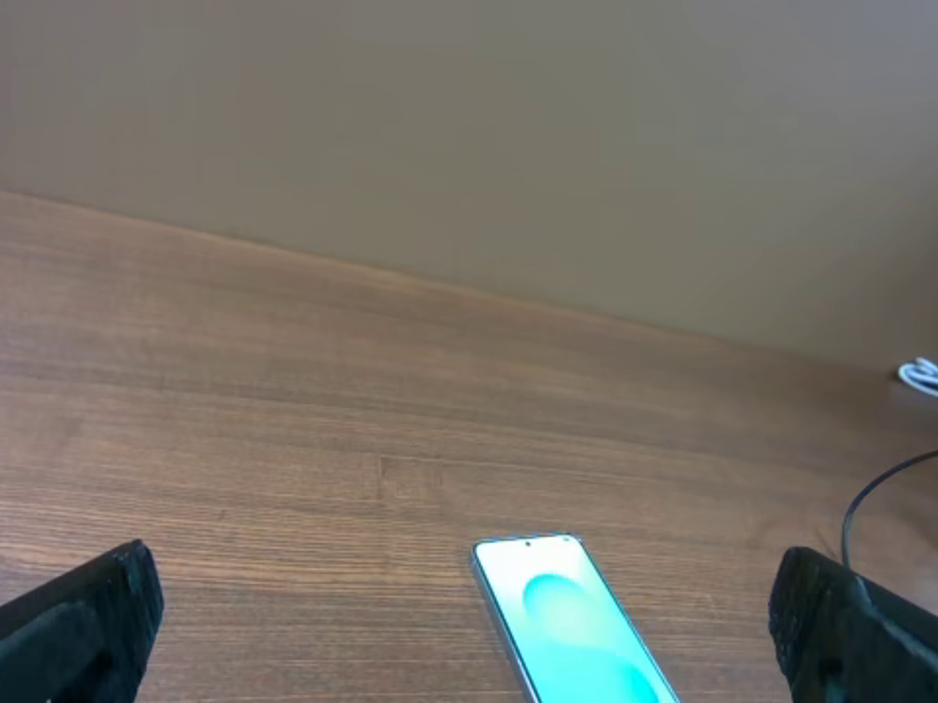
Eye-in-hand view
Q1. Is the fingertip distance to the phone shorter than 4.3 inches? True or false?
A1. False.

